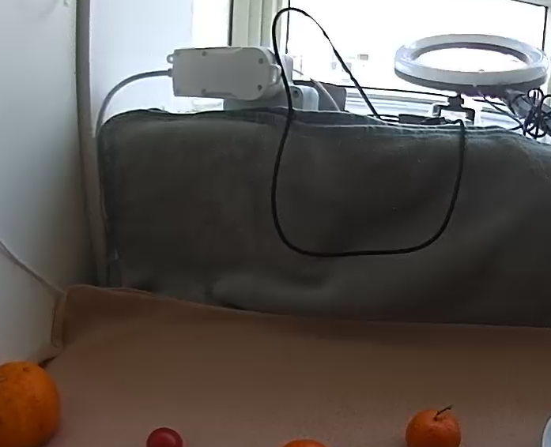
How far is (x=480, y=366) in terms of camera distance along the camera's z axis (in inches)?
15.03

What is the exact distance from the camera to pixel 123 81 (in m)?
0.49

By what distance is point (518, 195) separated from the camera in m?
0.38

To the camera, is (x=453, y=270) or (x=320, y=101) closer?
(x=453, y=270)

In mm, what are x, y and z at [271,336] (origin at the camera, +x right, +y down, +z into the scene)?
(-4, 102, 437)

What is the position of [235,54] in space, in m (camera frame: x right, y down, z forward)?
(-0.040, -0.158, 0.435)

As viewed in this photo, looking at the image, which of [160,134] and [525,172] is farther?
[160,134]

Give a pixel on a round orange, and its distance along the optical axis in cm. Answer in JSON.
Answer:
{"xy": [16, 405], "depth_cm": 28.7}

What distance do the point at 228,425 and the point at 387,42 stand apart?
1050 mm

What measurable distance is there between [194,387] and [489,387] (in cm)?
24.3

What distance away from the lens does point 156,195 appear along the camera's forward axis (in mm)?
462

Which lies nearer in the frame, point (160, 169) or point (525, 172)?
point (525, 172)

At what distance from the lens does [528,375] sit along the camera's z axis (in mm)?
364

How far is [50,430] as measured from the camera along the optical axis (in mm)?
307

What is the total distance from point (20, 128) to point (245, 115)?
0.661 ft

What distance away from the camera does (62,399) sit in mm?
353

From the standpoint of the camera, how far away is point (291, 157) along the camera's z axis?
1.350ft

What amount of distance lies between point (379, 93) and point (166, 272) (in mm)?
818
